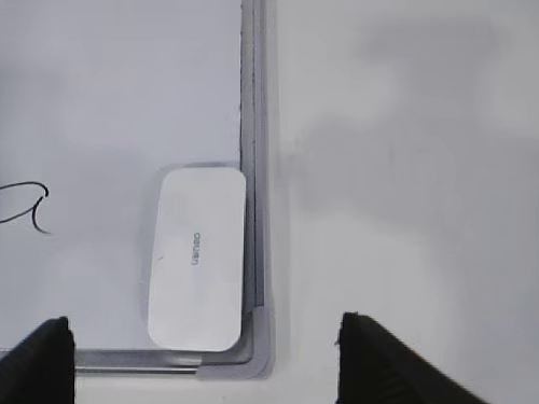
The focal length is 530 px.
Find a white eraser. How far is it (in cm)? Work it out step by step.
Pixel: (195, 295)
Endpoints: (153, 257), (242, 260)
Size in pixels = √((242 - 153)² + (260 - 257)²) = 89 px
True size ≈ 6.1 cm
Depth = focal length × true size / size in pixels = 530 × 6.1 / 89 = 36.3 cm
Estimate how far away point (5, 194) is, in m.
0.435
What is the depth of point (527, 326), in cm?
33.9
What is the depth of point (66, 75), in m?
0.474
